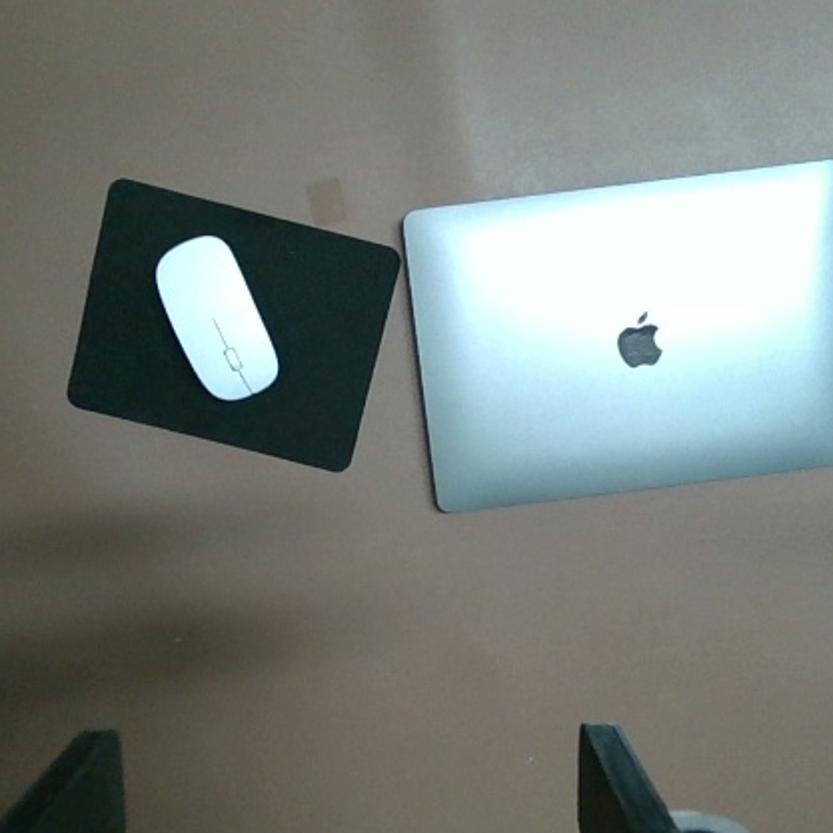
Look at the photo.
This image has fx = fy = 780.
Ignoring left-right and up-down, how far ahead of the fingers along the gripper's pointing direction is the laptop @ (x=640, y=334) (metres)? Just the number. 0.383
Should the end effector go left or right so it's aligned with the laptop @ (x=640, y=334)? right
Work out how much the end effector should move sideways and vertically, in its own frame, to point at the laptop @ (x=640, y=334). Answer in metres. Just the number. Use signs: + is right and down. (0.173, -0.111)
